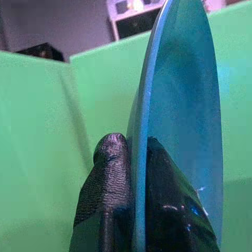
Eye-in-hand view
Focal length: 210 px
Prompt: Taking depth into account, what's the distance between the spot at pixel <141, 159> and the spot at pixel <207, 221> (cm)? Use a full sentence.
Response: The spot at pixel <141, 159> and the spot at pixel <207, 221> are 2.6 centimeters apart.

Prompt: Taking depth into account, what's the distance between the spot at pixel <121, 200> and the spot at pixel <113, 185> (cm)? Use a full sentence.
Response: The spot at pixel <121, 200> and the spot at pixel <113, 185> are 0.5 centimeters apart.

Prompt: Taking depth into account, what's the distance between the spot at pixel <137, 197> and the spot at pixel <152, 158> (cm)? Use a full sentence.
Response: The spot at pixel <137, 197> and the spot at pixel <152, 158> are 1.4 centimeters apart.

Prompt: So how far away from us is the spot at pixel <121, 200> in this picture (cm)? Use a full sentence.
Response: The camera is separated from the spot at pixel <121, 200> by 6.2 centimeters.

